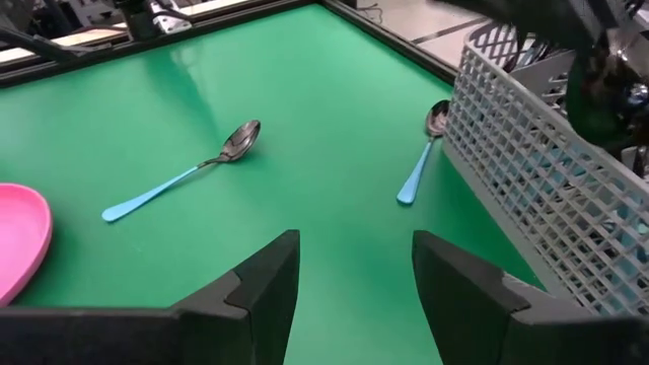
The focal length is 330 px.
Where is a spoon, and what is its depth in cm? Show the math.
Position in the image: (239, 142)
Endpoints: (112, 221), (260, 130)
Size in pixels = sqrt((260 - 112)^2 + (221 - 130)^2) = 174 px
True size ≈ 19.0 cm
Distance = focal length * true size / size in pixels = 330 * 19.0 / 174 = 36.0 cm
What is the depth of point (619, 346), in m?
0.04
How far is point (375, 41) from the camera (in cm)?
60.1
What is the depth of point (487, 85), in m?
0.28
